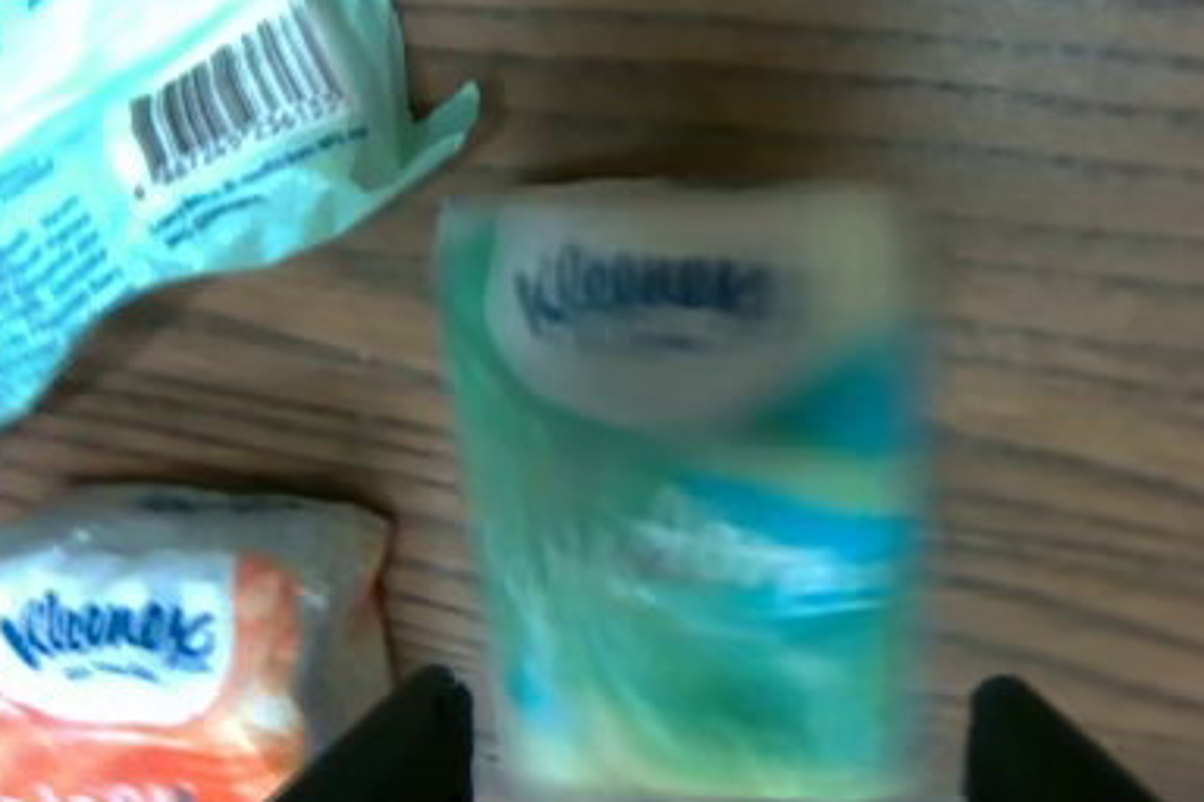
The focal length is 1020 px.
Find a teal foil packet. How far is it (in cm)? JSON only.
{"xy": [675, 321], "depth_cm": 10.3}
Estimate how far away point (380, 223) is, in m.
0.143
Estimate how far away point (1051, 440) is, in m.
0.145
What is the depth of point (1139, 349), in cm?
14.2
